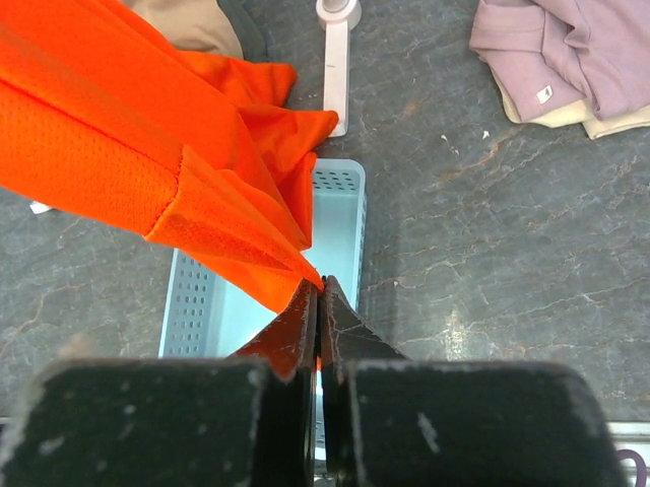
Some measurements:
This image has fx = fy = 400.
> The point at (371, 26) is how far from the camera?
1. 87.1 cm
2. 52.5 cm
2
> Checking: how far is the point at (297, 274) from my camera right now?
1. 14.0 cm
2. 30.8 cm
1
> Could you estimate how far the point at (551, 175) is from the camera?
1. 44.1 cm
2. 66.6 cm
1
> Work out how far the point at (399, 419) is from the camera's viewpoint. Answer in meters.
0.031 m.
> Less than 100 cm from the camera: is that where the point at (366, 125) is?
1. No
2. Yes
2
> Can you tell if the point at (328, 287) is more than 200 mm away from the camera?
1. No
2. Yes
1
